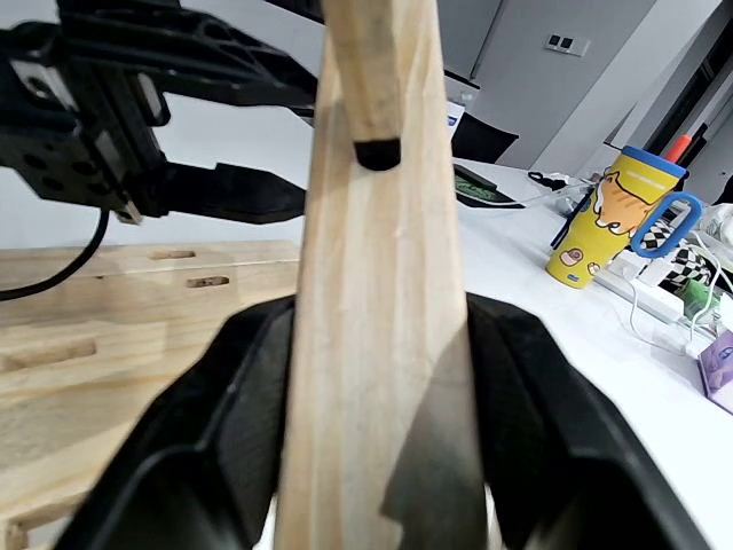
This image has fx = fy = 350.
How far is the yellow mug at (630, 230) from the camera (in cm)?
49.0
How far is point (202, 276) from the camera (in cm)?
25.8
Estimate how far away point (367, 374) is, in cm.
7.4
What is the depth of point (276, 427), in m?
0.07
